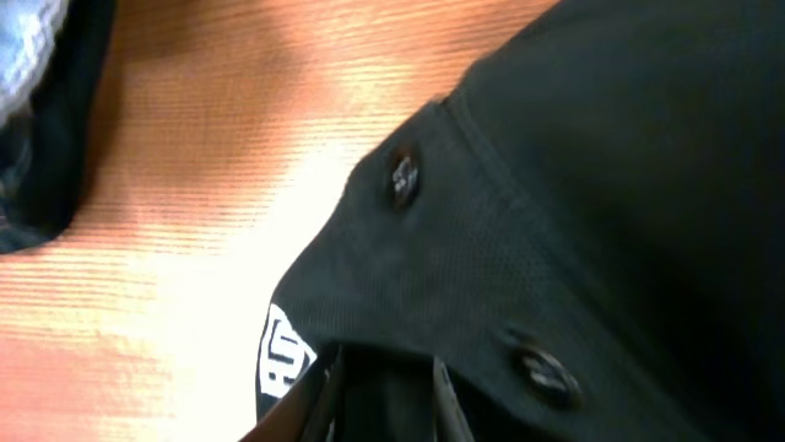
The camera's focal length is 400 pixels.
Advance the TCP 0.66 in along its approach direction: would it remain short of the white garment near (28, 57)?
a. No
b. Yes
b
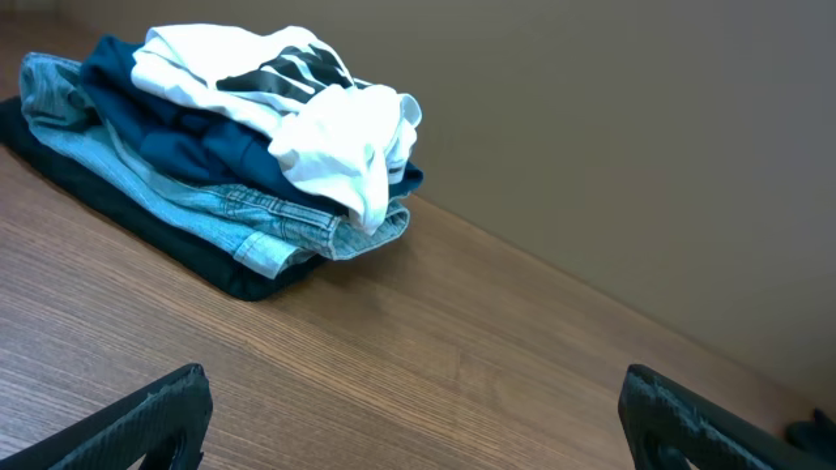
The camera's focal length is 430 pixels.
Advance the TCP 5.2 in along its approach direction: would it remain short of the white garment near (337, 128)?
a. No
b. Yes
b
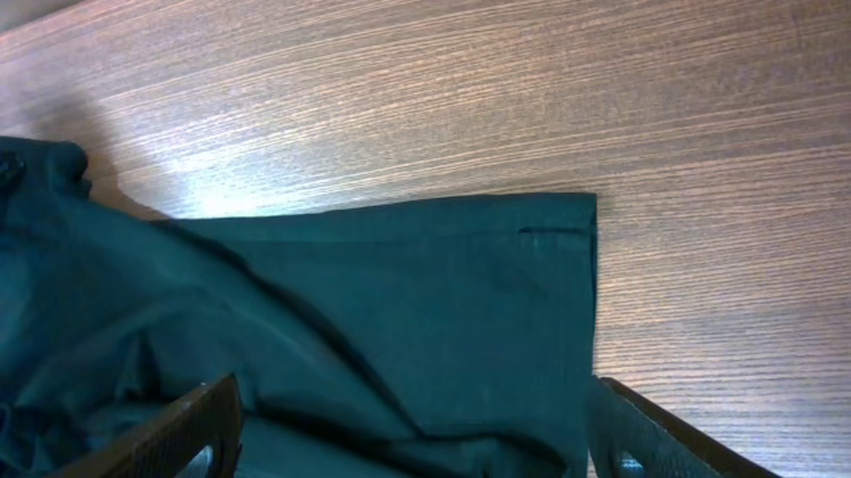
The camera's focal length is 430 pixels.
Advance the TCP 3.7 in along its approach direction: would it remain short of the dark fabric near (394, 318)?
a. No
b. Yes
b
